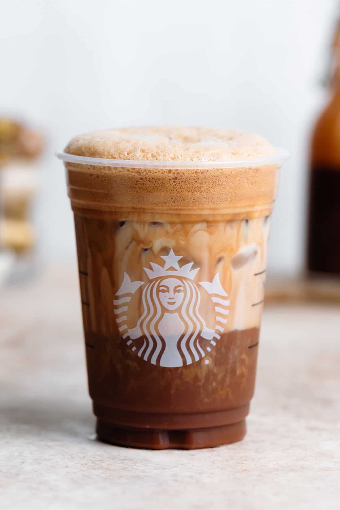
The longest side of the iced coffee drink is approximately 13 cm.
